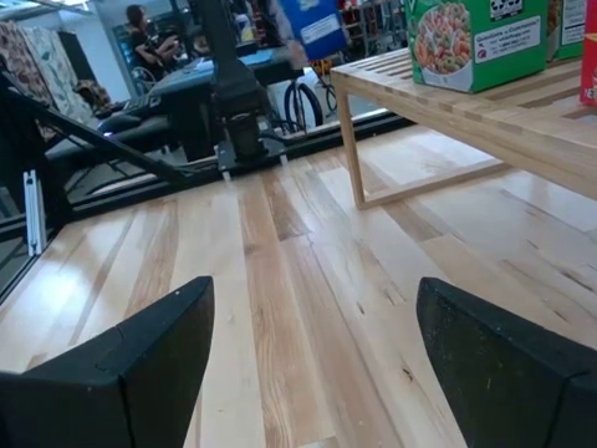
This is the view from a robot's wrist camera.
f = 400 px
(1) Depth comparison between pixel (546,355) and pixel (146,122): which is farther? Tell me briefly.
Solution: Pixel (146,122), I'd say.
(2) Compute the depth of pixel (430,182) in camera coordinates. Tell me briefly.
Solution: About 52.1 centimetres from the camera.
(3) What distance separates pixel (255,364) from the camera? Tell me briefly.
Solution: It's roughly 32.2 centimetres from the lens.
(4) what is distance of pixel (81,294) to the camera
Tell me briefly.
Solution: Close to 48.1 centimetres.
